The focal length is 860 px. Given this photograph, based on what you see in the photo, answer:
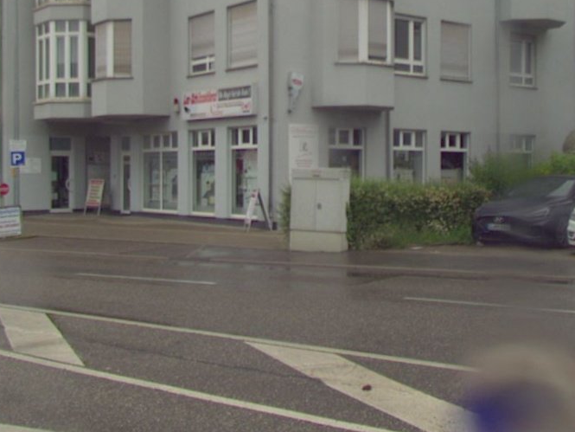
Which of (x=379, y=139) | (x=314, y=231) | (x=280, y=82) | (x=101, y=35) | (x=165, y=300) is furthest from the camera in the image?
(x=101, y=35)

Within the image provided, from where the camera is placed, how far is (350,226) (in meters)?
16.4

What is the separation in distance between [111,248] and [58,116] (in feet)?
30.0

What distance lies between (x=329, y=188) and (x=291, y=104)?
20.3 feet

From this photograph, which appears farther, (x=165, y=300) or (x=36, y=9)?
(x=36, y=9)

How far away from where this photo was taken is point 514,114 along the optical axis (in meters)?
28.0

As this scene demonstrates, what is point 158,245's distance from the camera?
64.1 ft

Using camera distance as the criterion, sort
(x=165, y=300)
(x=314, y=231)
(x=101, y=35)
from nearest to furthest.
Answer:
(x=165, y=300), (x=314, y=231), (x=101, y=35)

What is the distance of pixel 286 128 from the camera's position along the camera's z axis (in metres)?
22.1

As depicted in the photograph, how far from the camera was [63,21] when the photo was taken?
87.7ft

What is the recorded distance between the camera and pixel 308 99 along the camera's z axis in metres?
22.5

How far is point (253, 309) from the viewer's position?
9.92 metres

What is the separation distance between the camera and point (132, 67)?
82.9 ft

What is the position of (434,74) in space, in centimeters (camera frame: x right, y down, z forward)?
(435, -410, 2552)

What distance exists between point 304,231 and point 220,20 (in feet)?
30.4

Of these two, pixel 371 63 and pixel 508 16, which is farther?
pixel 508 16

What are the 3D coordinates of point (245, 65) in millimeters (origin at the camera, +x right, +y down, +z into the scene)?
(-1117, -3943, 23009)

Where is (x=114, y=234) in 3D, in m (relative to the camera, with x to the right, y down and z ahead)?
(-4.63, 0.47, 23.09)

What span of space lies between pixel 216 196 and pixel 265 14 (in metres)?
5.16

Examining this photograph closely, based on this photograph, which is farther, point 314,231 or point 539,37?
point 539,37

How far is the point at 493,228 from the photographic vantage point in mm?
16644

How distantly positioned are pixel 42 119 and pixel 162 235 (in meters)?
7.84

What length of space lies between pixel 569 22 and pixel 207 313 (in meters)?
23.9
